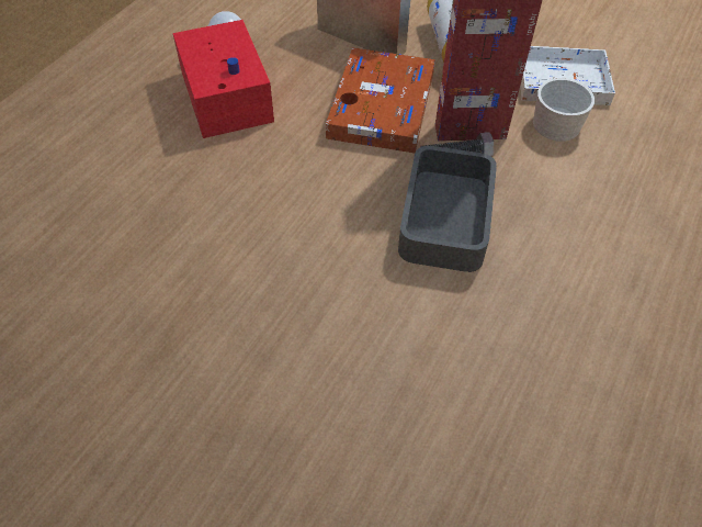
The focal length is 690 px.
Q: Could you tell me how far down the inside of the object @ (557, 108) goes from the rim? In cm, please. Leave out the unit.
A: 4.4
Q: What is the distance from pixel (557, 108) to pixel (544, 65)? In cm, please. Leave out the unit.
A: 9.8
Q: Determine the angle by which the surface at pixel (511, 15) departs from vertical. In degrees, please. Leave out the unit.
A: 0
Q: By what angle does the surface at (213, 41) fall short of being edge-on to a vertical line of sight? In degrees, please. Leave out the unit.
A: 90
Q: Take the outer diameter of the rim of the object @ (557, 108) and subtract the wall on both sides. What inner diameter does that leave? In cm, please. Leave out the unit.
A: 6.6
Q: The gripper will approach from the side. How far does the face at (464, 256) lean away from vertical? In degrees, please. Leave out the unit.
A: 0
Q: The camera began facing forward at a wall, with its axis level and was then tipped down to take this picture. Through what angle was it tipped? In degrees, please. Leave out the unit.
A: 54
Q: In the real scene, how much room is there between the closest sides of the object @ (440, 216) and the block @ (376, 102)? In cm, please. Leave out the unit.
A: 3.1
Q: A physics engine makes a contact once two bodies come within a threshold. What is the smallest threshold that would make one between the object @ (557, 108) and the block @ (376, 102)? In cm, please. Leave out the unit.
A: 14.6
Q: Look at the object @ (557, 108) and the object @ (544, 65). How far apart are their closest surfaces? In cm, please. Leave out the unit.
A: 1.2
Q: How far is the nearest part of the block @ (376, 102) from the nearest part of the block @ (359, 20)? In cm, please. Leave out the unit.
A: 1.8
